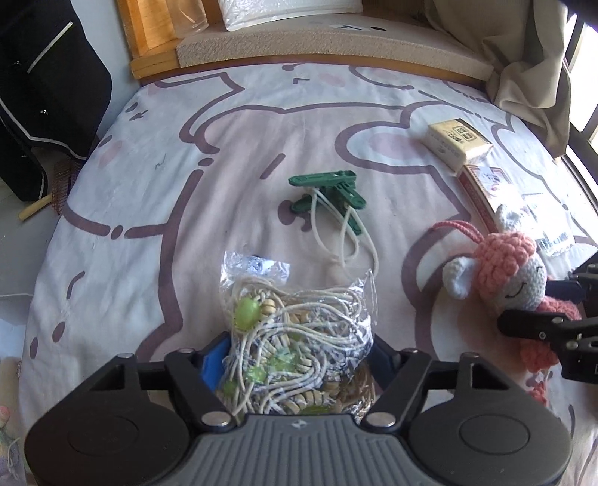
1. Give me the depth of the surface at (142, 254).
I'd say 18.6 cm.
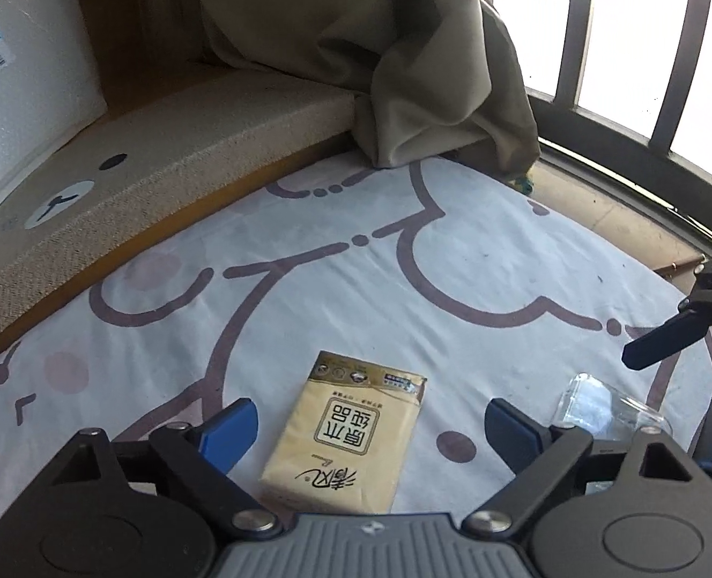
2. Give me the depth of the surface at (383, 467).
I'd say 14.8 cm.
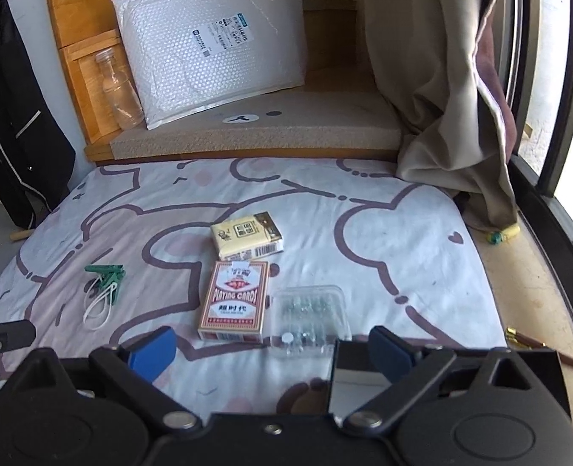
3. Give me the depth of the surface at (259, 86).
I'd say 66.1 cm.
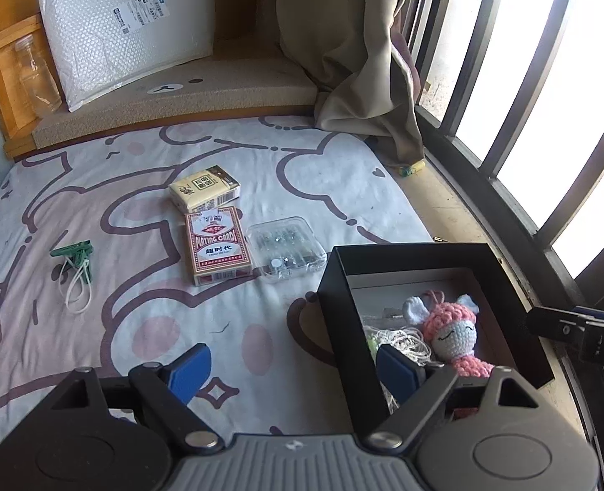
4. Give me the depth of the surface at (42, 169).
I'd say 40.3 cm.
